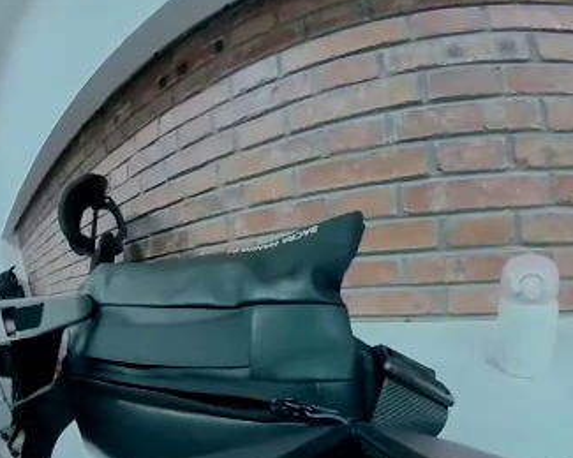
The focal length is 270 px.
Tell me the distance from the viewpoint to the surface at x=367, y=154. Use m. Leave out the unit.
0.428

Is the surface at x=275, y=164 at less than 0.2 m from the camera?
No

